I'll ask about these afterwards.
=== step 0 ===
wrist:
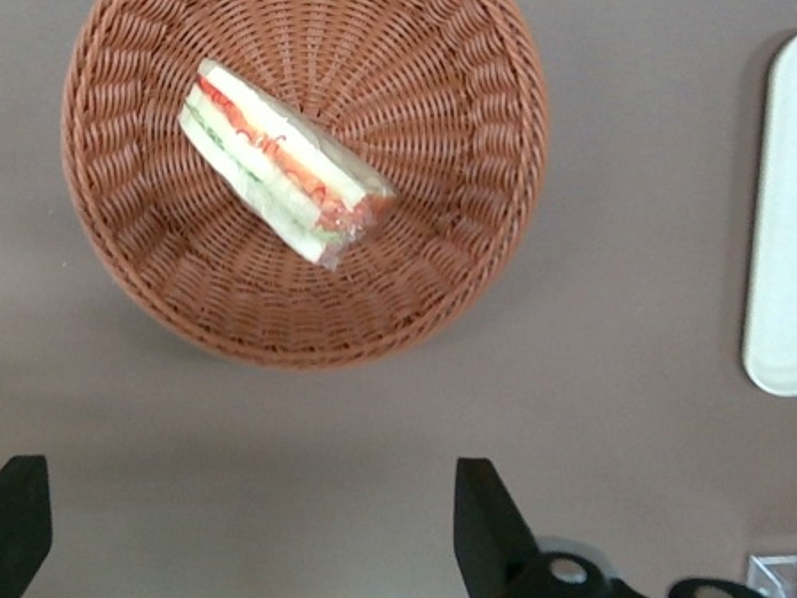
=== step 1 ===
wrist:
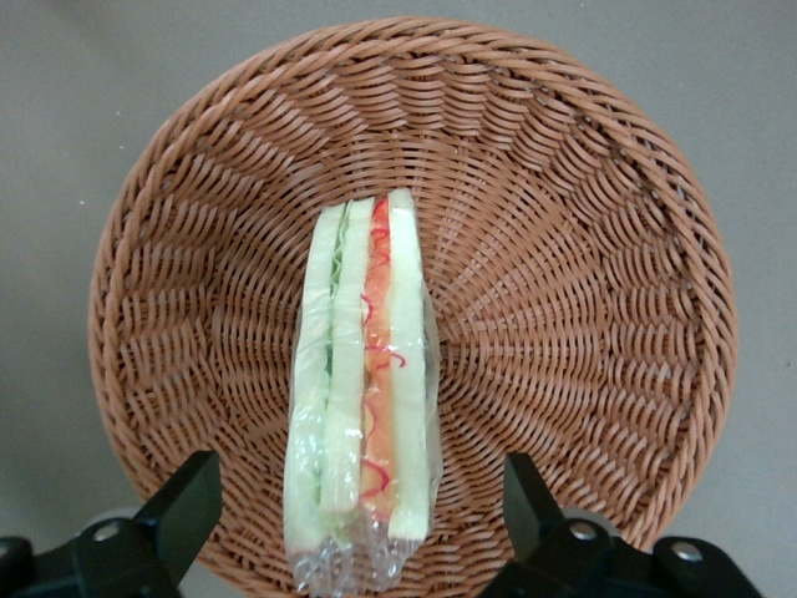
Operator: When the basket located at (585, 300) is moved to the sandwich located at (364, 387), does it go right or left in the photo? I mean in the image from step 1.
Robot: left
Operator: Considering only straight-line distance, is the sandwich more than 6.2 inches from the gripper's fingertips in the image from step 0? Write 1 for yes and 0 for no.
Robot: 1
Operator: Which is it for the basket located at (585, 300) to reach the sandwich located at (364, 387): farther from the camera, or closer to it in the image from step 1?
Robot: closer
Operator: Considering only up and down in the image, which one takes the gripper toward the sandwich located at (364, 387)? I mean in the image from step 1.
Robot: up
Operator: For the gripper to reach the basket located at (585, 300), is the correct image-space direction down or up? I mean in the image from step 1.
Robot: up
